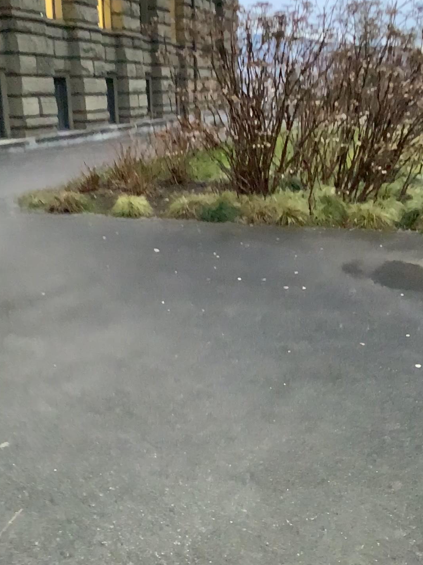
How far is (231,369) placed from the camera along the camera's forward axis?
3571mm

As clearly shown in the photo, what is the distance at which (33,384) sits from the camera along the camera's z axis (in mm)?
3336

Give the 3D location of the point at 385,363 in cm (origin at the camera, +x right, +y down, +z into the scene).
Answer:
(101, 47, 364)

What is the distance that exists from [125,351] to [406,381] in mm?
1609

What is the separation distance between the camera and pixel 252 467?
2656 mm

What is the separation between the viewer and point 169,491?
8.22 ft

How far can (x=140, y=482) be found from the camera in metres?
2.55

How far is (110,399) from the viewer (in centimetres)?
320

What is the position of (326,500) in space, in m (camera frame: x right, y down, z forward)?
(0.44, 0.83, 2.45)

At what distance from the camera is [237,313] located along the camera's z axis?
14.4 feet

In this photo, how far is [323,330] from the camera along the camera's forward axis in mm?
4110

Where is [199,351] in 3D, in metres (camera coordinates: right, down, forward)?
(-0.07, 0.41, 3.80)

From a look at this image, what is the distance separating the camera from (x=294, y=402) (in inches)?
126
